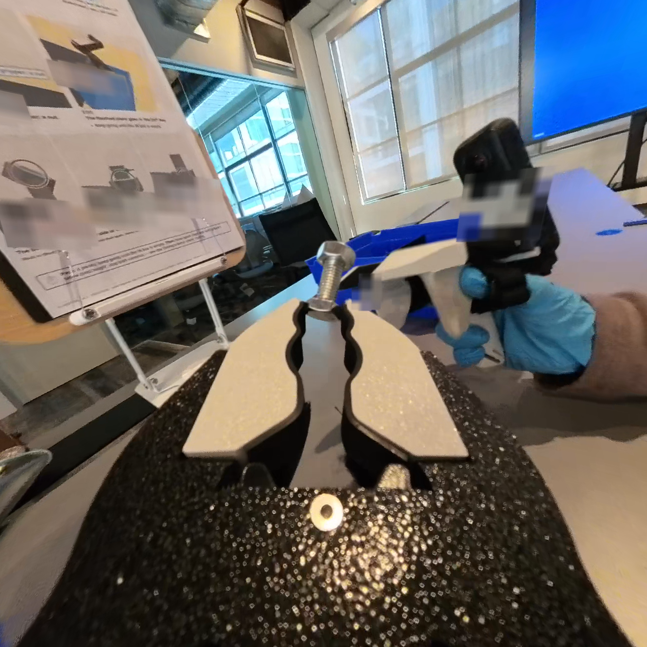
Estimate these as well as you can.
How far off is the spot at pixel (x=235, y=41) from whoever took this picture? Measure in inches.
112.7 inches.
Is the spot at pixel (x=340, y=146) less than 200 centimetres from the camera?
no
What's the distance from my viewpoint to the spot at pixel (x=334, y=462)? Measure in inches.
The camera is 9.1 inches from the spot at pixel (x=334, y=462).
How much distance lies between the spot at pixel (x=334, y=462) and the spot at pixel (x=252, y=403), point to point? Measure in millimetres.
The distance is about 186 millimetres.
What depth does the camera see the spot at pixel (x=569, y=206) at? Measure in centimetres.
The depth is 75.6 centimetres.
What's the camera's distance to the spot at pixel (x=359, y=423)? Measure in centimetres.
Depth: 7.0 centimetres.
